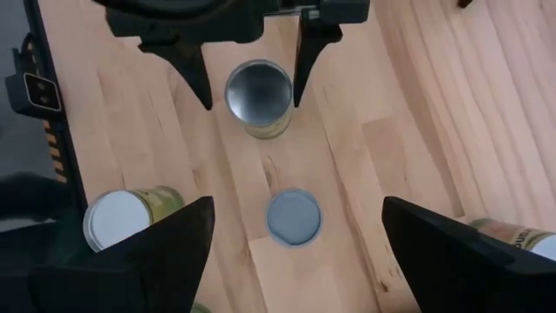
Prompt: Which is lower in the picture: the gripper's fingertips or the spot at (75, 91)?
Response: the gripper's fingertips

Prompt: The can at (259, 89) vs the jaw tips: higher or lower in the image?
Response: higher

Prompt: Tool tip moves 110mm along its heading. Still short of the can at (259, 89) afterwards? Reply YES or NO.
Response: YES

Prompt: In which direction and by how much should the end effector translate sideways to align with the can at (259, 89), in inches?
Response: 1.1 to the left

